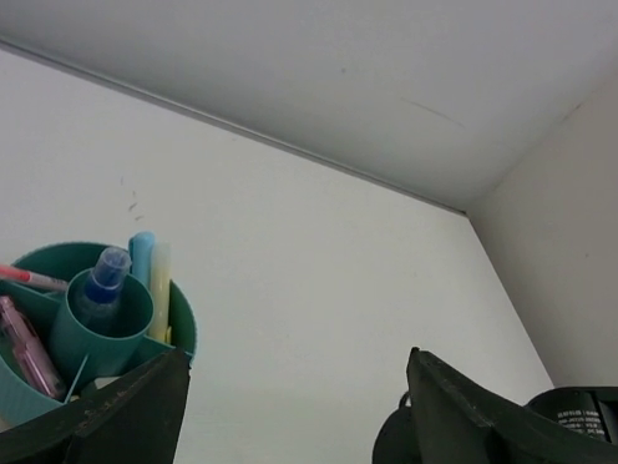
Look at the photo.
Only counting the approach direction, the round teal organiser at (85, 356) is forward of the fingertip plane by 11.0 centimeters.
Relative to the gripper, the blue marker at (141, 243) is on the left.
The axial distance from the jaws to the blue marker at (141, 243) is 20.4 centimeters.
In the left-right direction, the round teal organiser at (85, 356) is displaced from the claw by 15.7 centimeters to the left.
